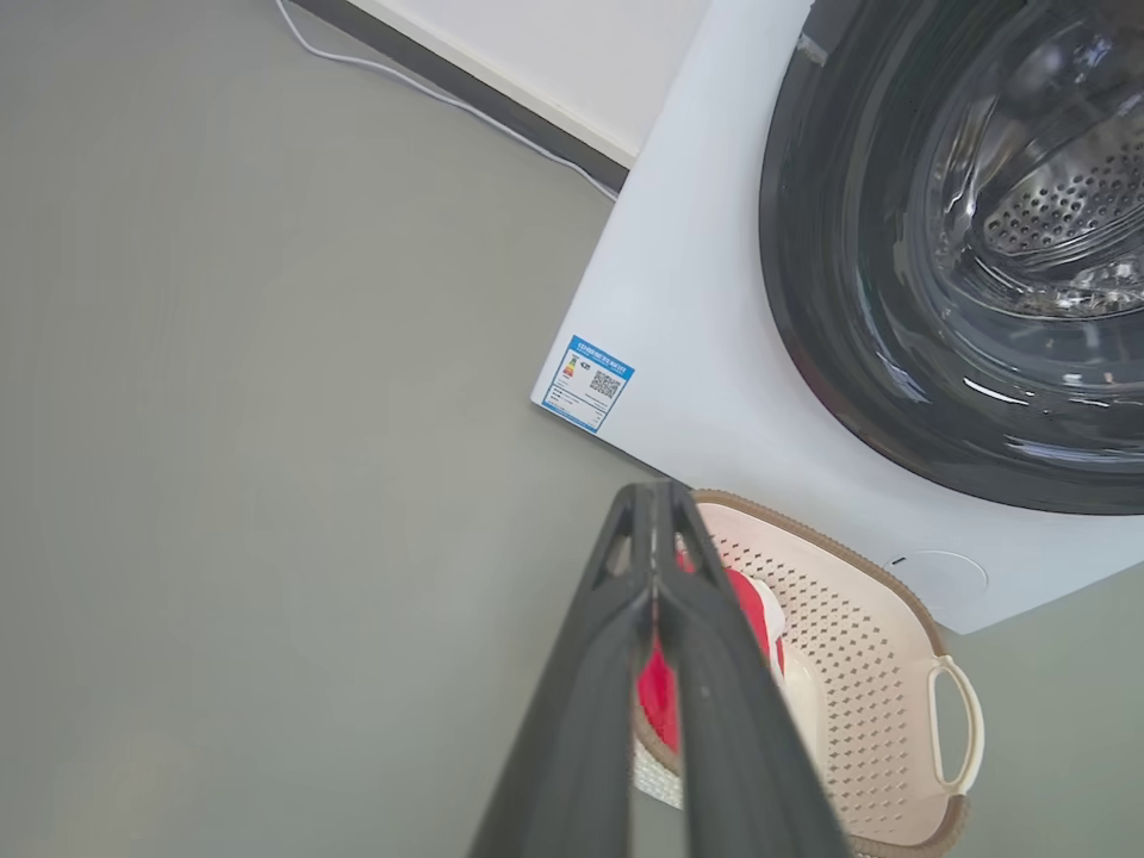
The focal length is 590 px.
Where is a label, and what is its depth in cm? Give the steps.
Location: (592, 377)
Opposite edges: (556, 369), (615, 401)
Size in the image = sqrt((615 - 556)**2 + (401 - 369)**2) = 67 px
True size ~ 6.7 cm
Depth = focal length * true size / size in the image = 590 * 6.7 / 67 = 59.0 cm
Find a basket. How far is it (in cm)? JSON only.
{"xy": [868, 659], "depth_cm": 53.7}
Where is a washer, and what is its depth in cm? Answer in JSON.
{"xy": [1000, 308], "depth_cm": 44.3}
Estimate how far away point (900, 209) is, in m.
0.400
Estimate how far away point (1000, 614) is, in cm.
66.6
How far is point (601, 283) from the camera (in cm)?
50.9
